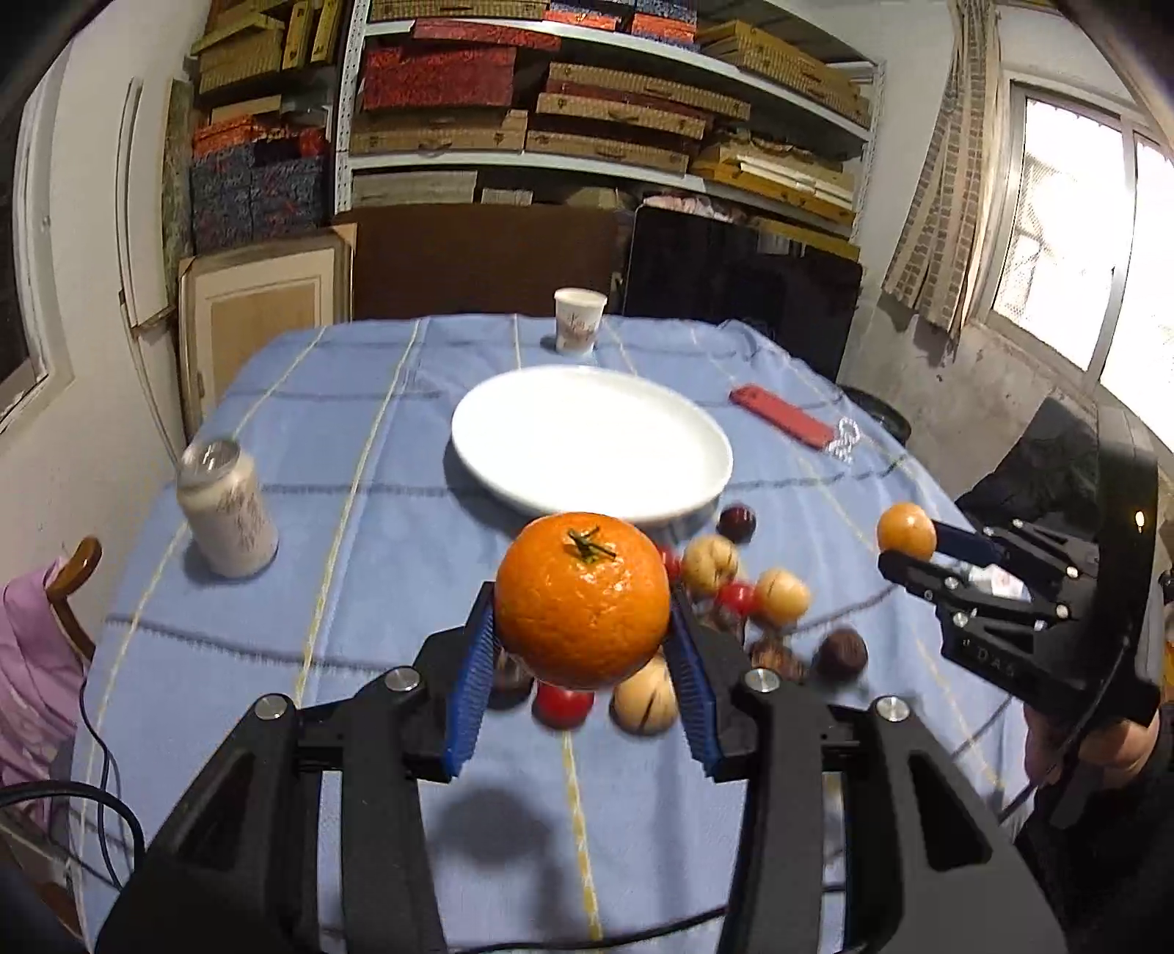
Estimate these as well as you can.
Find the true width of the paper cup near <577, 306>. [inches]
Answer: 2.4 inches.
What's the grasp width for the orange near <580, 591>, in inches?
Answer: 1.6 inches.
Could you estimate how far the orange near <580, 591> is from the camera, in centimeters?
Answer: 9.4 centimeters.
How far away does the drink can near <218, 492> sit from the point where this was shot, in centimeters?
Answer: 21.7 centimeters.
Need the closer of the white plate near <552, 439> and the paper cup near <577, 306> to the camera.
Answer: The white plate.
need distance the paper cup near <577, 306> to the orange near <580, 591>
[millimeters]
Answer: 538 millimeters.
